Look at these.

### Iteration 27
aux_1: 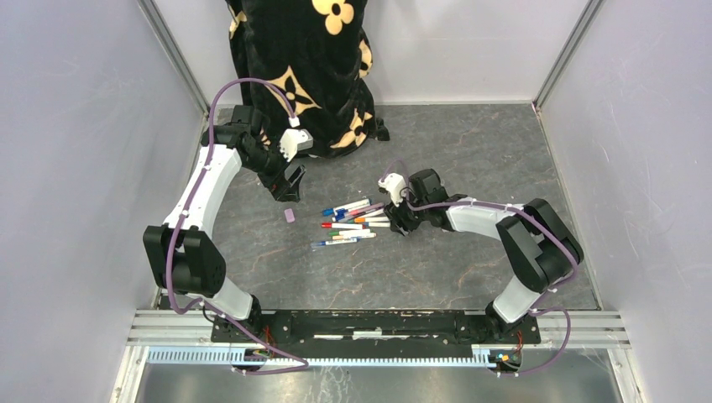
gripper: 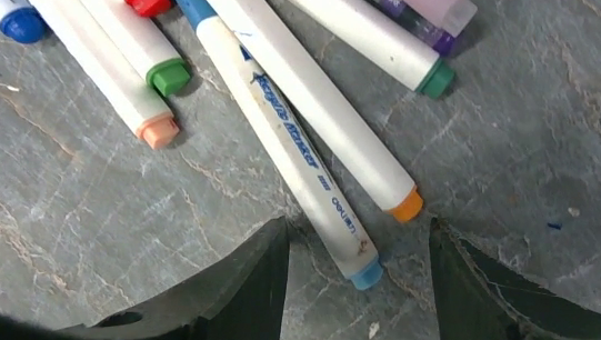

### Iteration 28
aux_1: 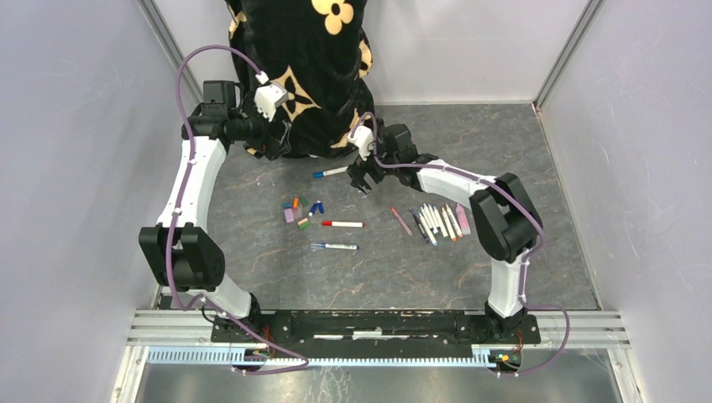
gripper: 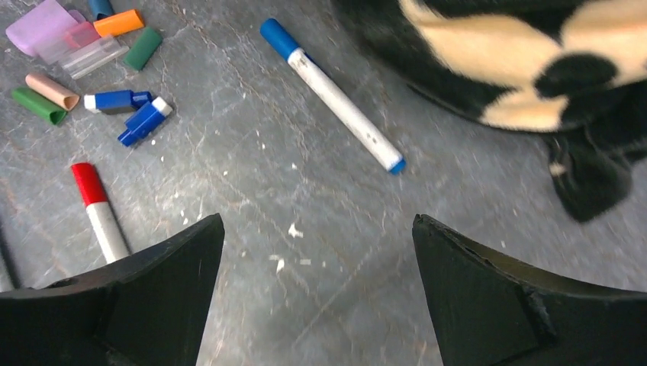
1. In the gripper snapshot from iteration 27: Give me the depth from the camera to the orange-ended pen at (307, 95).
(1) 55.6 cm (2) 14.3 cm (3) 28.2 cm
(2)
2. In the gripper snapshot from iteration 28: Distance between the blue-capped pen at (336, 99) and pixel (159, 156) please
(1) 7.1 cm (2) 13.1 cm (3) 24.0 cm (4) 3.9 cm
(2)
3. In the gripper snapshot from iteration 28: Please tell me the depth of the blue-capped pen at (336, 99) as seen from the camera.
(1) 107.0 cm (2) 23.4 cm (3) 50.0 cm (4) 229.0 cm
(2)
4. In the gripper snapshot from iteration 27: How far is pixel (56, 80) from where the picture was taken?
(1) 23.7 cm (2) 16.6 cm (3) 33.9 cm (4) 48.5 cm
(2)
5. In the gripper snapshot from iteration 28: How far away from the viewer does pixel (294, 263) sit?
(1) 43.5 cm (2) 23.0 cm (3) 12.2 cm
(2)
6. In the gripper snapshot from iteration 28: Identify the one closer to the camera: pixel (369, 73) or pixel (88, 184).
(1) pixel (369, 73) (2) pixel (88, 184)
(2)
